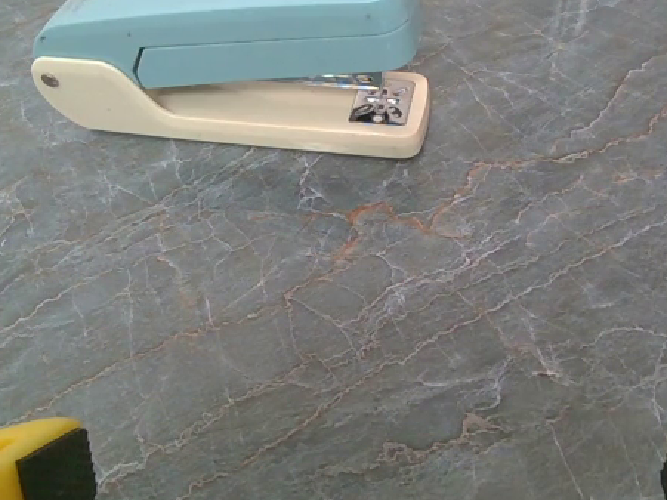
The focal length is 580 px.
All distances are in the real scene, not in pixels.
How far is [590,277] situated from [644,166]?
57mm

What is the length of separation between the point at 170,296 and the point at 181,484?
0.06 meters

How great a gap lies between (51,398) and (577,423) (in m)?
0.15

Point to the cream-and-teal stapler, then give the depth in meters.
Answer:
(238,46), 0.198 meters

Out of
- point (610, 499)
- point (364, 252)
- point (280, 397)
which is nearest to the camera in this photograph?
point (610, 499)

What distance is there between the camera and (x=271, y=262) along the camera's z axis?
0.20 meters

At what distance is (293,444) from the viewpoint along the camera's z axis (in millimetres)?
160

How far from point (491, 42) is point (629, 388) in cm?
16.9

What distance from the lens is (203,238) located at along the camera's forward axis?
207mm

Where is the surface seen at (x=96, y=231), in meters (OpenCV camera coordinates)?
(-0.085, -0.007, 0.214)

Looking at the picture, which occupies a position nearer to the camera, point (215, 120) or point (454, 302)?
point (454, 302)

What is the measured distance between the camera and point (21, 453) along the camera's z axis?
81 mm

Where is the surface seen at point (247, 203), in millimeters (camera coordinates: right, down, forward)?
(-31, -17, 214)

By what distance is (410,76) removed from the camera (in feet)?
0.74

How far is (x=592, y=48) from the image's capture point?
0.818 ft

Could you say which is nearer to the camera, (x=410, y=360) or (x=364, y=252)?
(x=410, y=360)

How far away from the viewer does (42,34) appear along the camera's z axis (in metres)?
0.21

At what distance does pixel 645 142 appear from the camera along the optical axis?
212 millimetres
